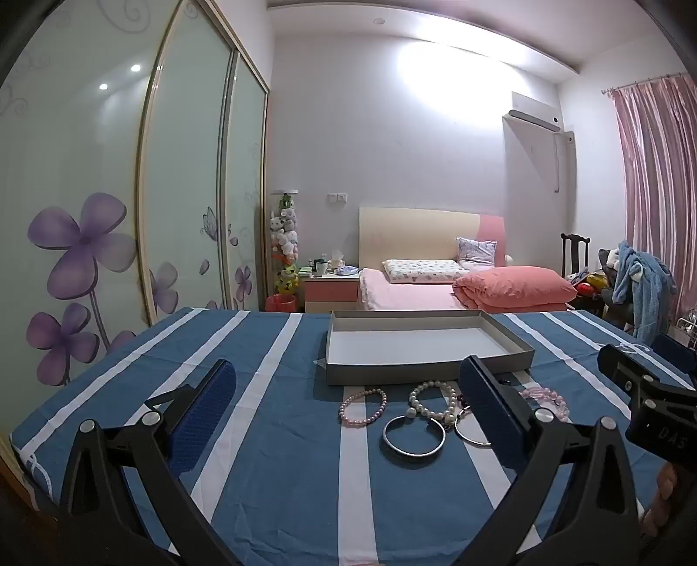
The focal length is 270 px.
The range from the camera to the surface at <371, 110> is 216 cm.
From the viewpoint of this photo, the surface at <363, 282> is 211 cm away.
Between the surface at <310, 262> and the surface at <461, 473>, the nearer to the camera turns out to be the surface at <461, 473>.
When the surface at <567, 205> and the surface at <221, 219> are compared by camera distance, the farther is the surface at <567, 205>.
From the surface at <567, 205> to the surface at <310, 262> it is 311 cm.
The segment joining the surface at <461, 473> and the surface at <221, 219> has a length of 170 cm.
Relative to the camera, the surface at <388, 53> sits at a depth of 199 cm.
